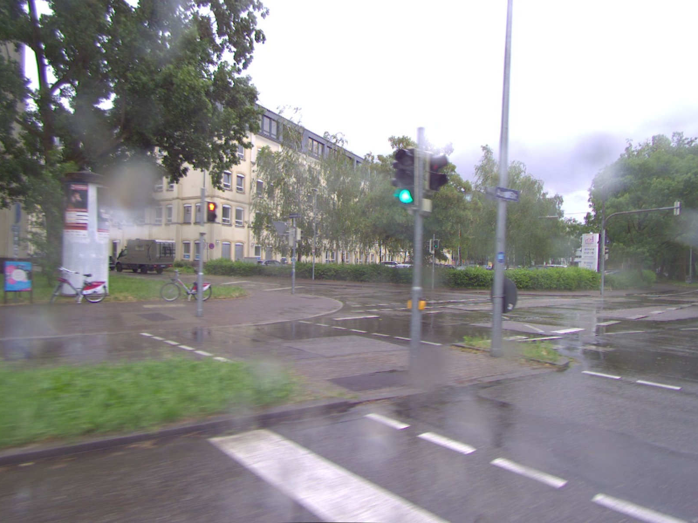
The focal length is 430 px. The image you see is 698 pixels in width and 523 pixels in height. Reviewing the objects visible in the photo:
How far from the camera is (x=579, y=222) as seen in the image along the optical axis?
144ft

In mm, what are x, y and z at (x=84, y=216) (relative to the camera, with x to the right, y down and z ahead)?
(-8744, -1415, 13884)

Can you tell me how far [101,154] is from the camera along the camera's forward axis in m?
25.6

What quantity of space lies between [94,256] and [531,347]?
530 inches

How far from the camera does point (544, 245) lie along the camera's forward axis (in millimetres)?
77556

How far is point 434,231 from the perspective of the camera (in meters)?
29.9

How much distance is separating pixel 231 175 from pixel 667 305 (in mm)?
40956

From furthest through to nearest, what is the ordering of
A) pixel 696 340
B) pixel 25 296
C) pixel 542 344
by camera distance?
1. pixel 25 296
2. pixel 696 340
3. pixel 542 344

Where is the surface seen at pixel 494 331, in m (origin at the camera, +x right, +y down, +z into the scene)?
(2.50, 1.16, 7.47)

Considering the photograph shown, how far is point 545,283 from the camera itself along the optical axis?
2958cm

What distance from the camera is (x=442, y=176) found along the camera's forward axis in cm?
649

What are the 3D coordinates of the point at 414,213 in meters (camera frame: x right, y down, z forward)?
(0.97, -0.69, 6.45)

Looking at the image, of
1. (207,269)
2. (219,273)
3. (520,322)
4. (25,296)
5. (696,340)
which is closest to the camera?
(696,340)

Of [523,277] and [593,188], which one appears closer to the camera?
[523,277]

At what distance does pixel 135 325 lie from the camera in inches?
391

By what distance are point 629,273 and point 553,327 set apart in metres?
36.2

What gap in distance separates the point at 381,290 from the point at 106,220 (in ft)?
69.9

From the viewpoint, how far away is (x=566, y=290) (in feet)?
90.7

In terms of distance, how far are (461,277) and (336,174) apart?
1381 centimetres

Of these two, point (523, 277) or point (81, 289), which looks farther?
point (523, 277)

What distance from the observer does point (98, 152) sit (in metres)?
25.8

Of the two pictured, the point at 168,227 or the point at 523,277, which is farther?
the point at 168,227

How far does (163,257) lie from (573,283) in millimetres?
34826
